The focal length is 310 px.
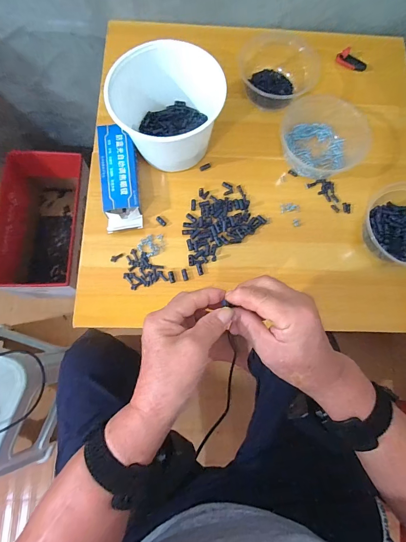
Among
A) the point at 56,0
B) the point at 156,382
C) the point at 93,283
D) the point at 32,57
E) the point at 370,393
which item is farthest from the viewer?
the point at 32,57

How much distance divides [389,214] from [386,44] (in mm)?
355

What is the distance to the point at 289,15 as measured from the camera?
594mm

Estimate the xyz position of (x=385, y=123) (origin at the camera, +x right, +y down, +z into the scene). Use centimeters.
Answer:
(33.4, -27.0, 56.1)

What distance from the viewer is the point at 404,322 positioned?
0.522 metres

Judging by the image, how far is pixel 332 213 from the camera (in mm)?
515

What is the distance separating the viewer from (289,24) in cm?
60.7

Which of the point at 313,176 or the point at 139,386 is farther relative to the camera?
the point at 313,176

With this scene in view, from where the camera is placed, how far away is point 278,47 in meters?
0.561

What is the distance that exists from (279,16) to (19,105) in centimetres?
68.7

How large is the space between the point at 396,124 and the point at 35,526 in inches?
29.26

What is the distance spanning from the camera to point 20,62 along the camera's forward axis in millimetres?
715

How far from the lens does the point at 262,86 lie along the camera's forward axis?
0.560 m

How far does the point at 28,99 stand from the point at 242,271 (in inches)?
29.90

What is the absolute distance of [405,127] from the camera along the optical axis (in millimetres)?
554

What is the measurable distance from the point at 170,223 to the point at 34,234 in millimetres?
637

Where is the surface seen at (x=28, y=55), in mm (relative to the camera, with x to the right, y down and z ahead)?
(-395, -488, 698)

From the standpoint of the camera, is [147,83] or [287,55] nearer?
[147,83]

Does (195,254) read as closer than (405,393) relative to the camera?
Yes

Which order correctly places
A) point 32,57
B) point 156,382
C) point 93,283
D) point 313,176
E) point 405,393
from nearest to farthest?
1. point 156,382
2. point 93,283
3. point 313,176
4. point 32,57
5. point 405,393

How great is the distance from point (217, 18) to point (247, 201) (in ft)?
1.327

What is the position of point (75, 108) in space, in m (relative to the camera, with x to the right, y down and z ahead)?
(-0.338, -0.428, 0.814)

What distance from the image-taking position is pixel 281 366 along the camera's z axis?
291 millimetres
